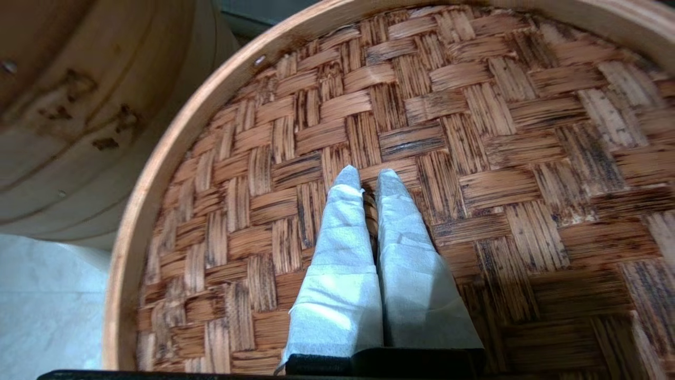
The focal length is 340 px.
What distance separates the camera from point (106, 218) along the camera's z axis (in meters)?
0.261

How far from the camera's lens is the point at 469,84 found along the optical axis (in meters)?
0.141

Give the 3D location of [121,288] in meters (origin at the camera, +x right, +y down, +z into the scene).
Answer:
(-0.094, 0.040, 0.148)

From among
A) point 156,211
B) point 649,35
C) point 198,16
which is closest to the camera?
point 649,35

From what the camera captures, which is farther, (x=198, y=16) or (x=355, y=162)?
(x=198, y=16)

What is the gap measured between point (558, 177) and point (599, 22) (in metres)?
0.060

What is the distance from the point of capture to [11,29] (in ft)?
0.468

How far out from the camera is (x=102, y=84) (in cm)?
18.7

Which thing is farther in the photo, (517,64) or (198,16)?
(198,16)

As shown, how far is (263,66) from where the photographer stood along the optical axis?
17.6cm

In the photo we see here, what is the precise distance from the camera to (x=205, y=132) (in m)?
0.175

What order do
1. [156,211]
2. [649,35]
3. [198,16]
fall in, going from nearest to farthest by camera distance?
1. [649,35]
2. [156,211]
3. [198,16]

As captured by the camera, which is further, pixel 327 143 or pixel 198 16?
pixel 198 16

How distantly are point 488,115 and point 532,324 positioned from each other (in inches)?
3.05

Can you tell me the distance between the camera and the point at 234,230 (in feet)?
0.490

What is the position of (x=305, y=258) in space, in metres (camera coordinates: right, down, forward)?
(-0.013, 0.024, 0.135)

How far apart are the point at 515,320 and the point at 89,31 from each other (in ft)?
0.742

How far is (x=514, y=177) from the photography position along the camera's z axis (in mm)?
125

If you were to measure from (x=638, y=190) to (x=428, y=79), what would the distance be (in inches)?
3.32

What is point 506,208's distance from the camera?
12.2 cm

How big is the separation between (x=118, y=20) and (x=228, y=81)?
7.0 centimetres

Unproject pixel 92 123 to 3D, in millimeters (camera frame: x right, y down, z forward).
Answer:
(-141, -42, 194)

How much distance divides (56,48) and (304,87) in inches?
4.66
